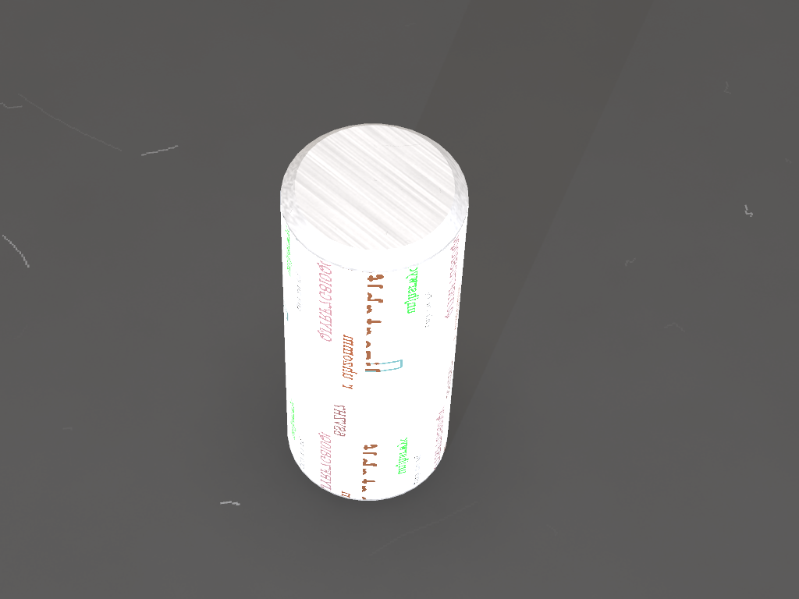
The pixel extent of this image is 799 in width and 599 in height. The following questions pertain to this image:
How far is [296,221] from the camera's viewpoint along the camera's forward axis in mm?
559

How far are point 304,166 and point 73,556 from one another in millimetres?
162

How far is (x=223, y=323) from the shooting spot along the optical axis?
0.70m

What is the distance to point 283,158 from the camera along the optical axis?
0.74m

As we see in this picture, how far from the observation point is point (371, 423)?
0.62m

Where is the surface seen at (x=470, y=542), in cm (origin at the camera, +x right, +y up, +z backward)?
(2.3, -7.9, -65.1)

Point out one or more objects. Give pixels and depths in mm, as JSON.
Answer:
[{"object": "can", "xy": [371, 306], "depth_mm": 566}]

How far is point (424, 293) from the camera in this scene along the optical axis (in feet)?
1.86

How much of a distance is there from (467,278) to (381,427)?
10.9cm

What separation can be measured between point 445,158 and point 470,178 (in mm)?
169

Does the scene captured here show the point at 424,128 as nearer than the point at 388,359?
No

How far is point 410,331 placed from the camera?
580mm

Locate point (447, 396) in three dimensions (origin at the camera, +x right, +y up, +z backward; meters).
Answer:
(0.015, -0.031, -0.634)

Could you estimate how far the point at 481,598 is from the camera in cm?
63.9

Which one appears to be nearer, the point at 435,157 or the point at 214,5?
the point at 435,157

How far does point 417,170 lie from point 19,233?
0.21 metres

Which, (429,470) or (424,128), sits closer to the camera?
(429,470)

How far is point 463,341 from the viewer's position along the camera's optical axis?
0.70 metres
